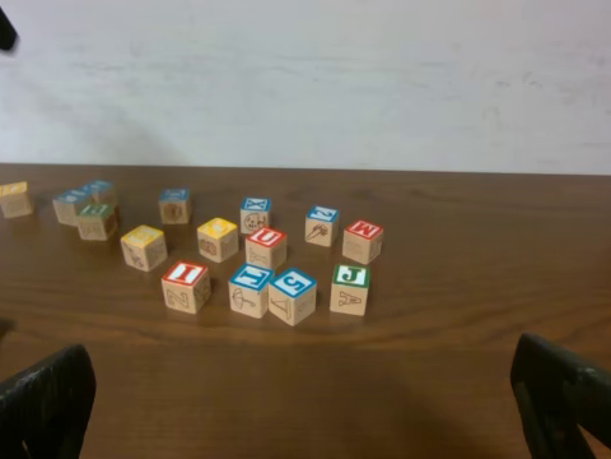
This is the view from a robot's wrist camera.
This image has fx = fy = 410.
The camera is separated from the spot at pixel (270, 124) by 59 centimeters.
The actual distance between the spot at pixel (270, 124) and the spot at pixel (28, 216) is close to 33 centimeters.
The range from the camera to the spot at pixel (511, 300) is 37 centimeters.
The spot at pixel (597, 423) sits 7 centimeters from the camera.
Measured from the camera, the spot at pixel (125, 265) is 40 centimeters away.
